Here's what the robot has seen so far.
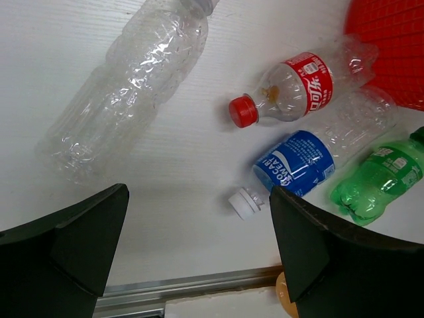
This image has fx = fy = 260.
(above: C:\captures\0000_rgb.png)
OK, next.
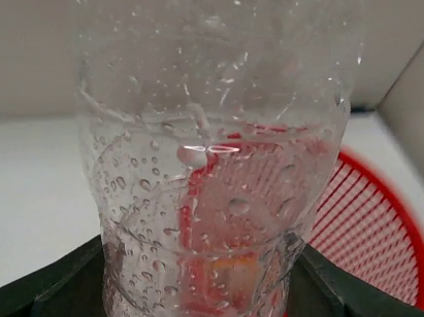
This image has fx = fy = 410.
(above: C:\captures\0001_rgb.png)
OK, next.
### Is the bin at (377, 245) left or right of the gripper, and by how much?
Should be 19.2 cm right.

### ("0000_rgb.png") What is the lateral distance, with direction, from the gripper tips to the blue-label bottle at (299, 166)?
10.0 cm right, roughly.

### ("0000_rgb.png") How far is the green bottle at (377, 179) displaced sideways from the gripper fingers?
22.1 cm right or so.

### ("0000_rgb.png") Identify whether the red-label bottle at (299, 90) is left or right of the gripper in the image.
Confirmed: right.

